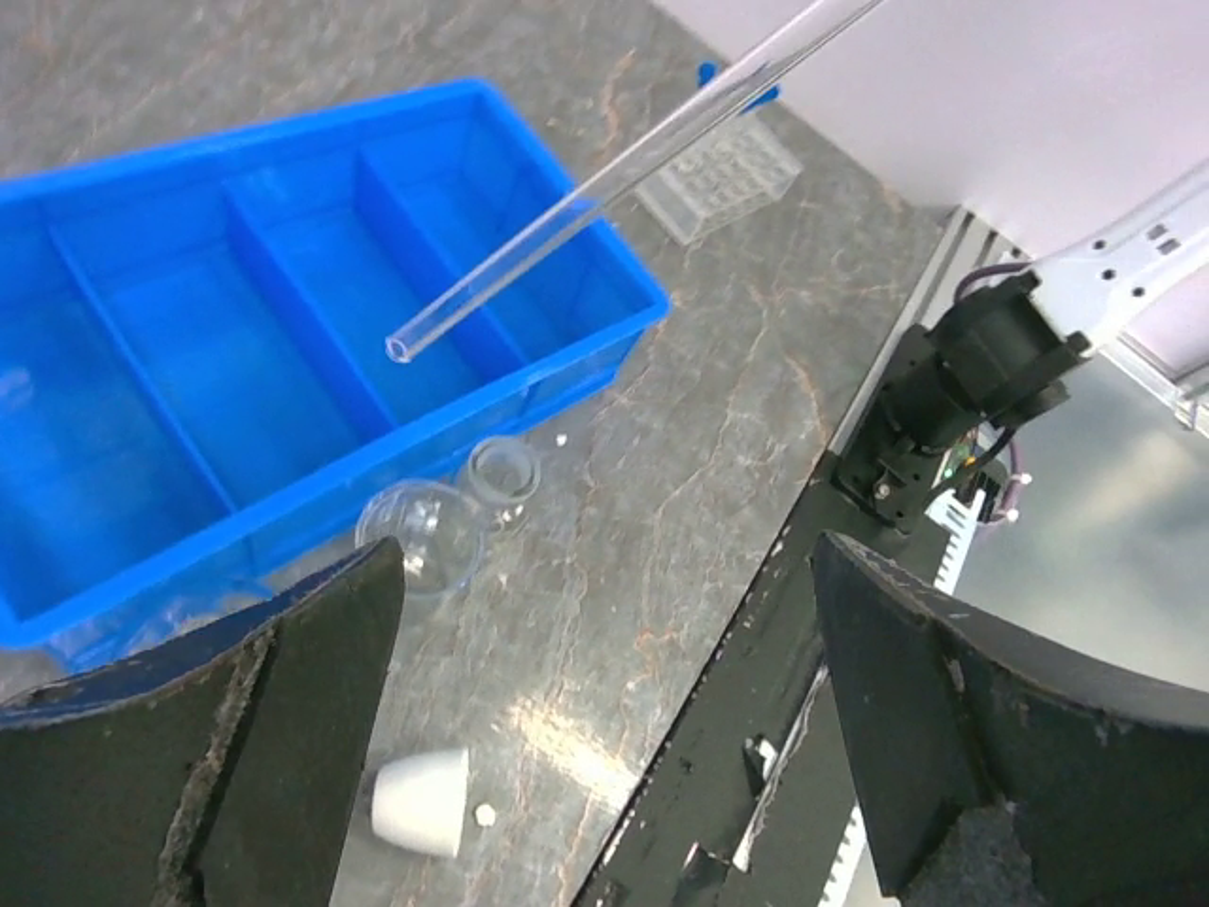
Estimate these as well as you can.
Would you mind estimating how wide the small white cup is (centimetres)? Answer in JSON.
=> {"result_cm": 4.1}
Depth reading at the small white cup (centimetres)? Answer in JSON.
=> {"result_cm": 31.8}
